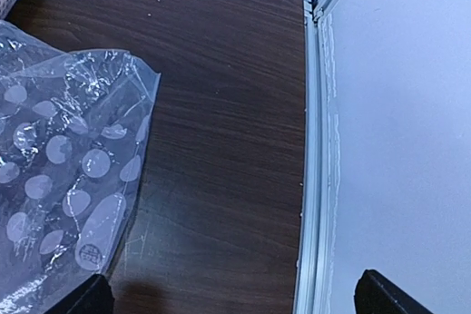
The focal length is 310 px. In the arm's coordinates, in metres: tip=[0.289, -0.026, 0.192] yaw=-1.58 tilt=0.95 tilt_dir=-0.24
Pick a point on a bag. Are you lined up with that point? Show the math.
Bag: at (35, 177)
Going straight down, the gripper lands at: (173, 286)
Offset right in the picture: about -0.130 m
Offset up in the picture: about 0.078 m
Picture right, in the arm's axes = (cos(yaw), sin(yaw)) = (cos(-1.58), sin(-1.58)) = (-0.009, -1.000)
Picture up, in the arm's axes = (-sin(yaw), cos(yaw)) = (1.000, -0.009)
Move = offset right * picture right + offset up * picture up = -0.130 * (-0.009, -1.000) + 0.078 * (1.000, -0.009) = (0.079, 0.129) m
Goal = tip + move = (0.289, -0.026) + (0.079, 0.129) = (0.368, 0.103) m
Distance to move = sqrt(0.079^2 + 0.129^2) = 0.151 m
Lined up (within 0.02 m)? 0.151 >= 0.02, so no
